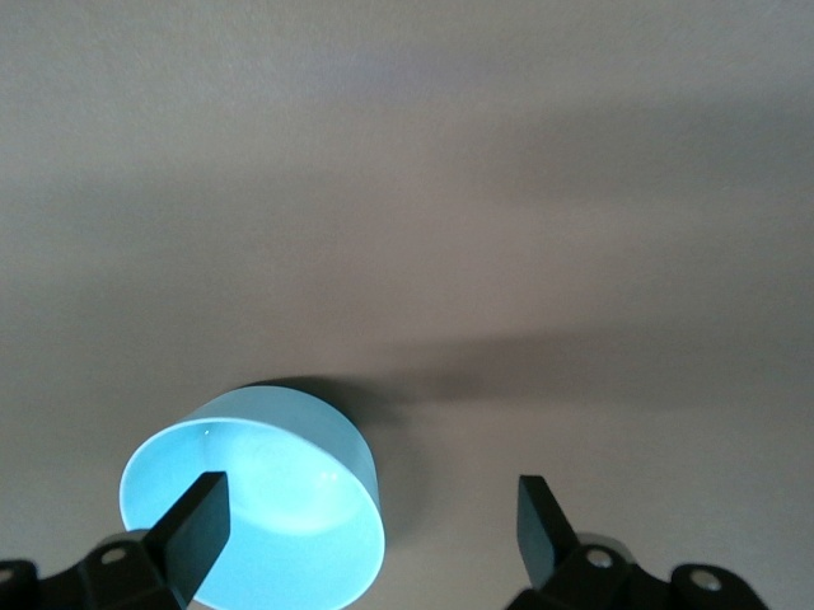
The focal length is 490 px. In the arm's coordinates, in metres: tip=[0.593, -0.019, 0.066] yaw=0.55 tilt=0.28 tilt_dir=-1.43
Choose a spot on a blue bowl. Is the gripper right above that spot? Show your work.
Blue bowl: pixel (275, 501)
Where the gripper would land: (402, 380)
Gap right in the image ~ -0.070 m
Gap up in the image ~ -0.077 m
Image right, in the arm's axes = (cos(yaw), sin(yaw)) = (cos(0.55), sin(0.55)) = (0.853, 0.523)
Image up, in the arm's axes = (-sin(yaw), cos(yaw)) = (-0.523, 0.853)
Move = gap right * image right + gap up * image up = -0.070 * (0.853, 0.523) + (-0.077) * (-0.523, 0.853) = (-0.019, -0.102) m
Target = tip + move = (0.593, -0.019) + (-0.019, -0.102) = (0.574, -0.121) m
Length of the move = sqrt((-0.019)**2 + (-0.102)**2) = 0.104 m
Lined up (within 0.02 m)? 0.104 >= 0.02, so no
